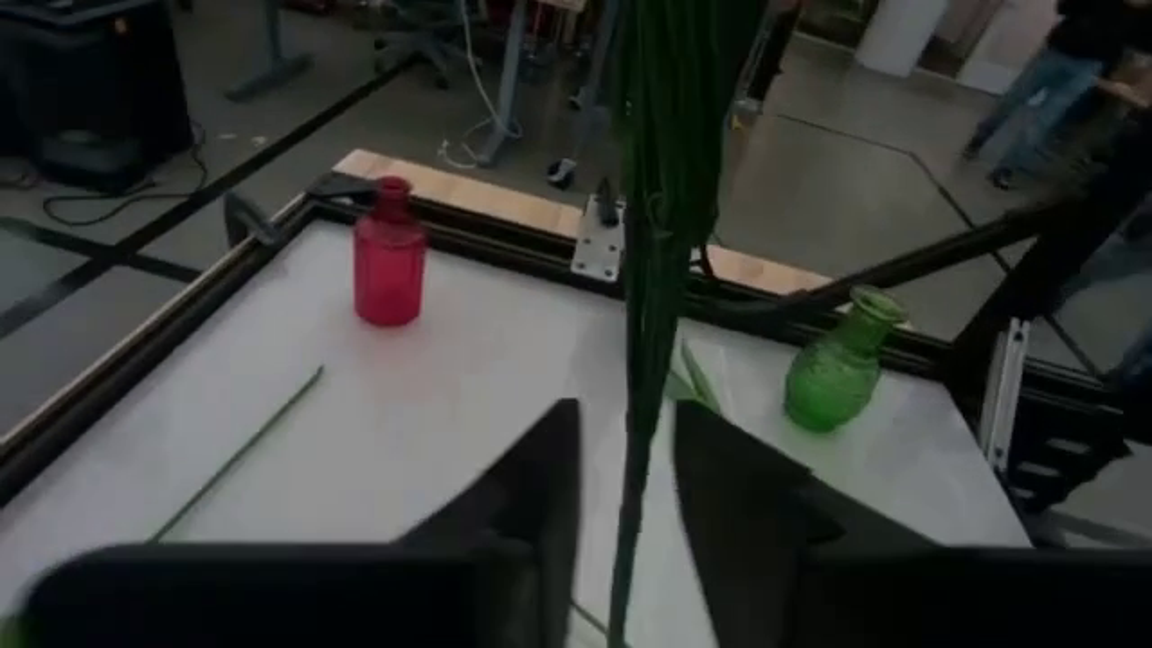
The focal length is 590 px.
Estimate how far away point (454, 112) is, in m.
3.180
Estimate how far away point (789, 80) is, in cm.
516.7
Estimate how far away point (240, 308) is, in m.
0.501
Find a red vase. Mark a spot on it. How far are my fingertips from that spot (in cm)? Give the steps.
Where the fingertips would meet: pixel (634, 431), depth: about 11.0 cm
Red vase: pixel (389, 261), depth: about 47.1 cm
Forward = object depth - fingertip depth = 47.1 - 11.0 = 36.1 cm
Right of the fingertips: about -16.4 cm
Down from the fingertips: about -7.4 cm
Distance = sqrt(forward^2 + right^2 + down^2) = sqrt(36.1^2 + (-16.4)^2 + (-7.4)^2) = 40.3 cm
